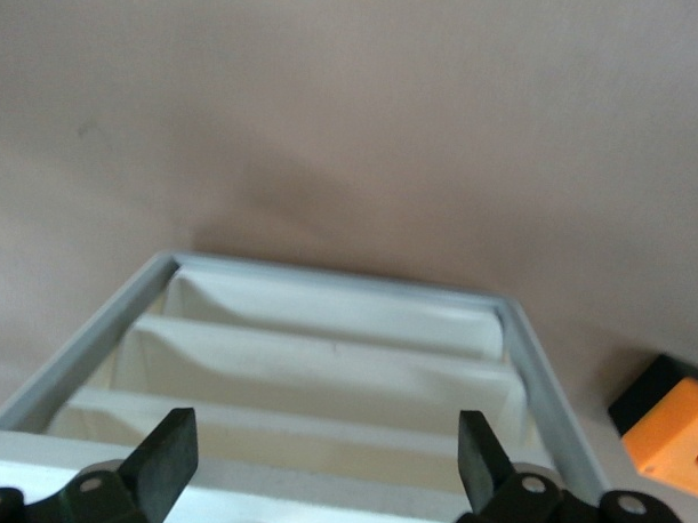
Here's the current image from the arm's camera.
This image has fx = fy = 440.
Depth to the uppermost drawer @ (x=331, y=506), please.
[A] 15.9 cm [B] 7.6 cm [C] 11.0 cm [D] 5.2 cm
A
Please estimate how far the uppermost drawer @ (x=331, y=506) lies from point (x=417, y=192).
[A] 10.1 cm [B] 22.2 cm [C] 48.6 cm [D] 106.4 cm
B
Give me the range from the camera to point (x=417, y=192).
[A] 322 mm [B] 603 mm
A
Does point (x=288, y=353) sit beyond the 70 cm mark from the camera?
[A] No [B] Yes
A
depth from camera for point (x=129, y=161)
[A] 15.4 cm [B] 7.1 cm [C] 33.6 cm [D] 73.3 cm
C
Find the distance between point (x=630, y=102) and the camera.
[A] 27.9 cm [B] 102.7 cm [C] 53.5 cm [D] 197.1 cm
A
